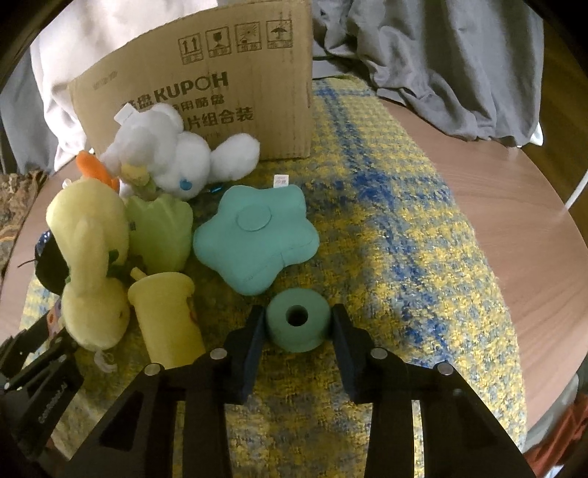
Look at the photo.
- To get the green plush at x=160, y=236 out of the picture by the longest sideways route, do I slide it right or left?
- Right
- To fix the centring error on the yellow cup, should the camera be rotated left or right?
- Left
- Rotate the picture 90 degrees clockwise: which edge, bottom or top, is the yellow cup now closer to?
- Top
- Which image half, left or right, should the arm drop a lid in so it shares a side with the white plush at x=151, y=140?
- Left
